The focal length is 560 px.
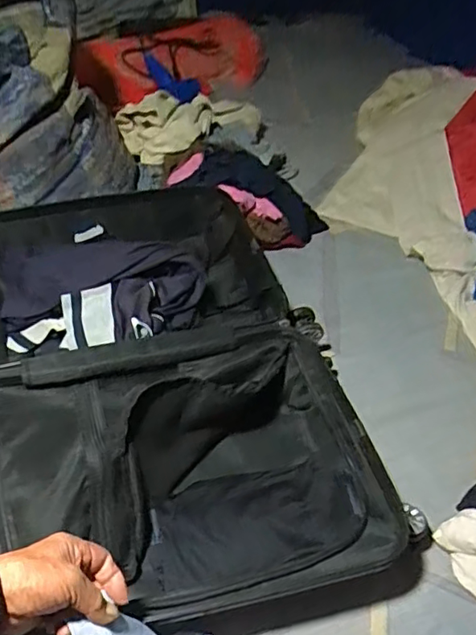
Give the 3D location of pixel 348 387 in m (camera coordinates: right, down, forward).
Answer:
(0.172, 0.117, 0.920)

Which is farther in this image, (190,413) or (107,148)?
(107,148)

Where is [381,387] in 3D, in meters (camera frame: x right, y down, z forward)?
(0.224, 0.117, 0.927)

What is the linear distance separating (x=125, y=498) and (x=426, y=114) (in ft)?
3.689

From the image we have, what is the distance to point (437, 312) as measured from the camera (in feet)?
3.549

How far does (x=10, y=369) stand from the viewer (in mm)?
736

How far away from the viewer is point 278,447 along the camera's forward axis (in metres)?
0.778

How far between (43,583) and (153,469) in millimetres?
334

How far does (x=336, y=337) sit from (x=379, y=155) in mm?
527

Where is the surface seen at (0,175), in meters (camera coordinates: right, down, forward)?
(-0.416, -0.241, 0.996)

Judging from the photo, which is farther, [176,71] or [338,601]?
[176,71]

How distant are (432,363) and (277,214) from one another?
415mm

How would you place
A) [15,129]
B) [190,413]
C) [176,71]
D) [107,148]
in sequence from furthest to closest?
1. [176,71]
2. [107,148]
3. [15,129]
4. [190,413]

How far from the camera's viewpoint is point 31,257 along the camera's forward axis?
987 millimetres

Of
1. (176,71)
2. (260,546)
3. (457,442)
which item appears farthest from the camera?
(176,71)

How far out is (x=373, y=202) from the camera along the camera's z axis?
1.286 m

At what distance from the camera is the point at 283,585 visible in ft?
1.874

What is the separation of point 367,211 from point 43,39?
2.270 feet

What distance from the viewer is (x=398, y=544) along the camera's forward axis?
0.619 metres

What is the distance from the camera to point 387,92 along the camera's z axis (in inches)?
61.84

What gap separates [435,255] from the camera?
1.147 meters

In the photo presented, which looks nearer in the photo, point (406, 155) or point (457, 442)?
point (457, 442)

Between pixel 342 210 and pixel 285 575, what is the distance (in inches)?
34.25
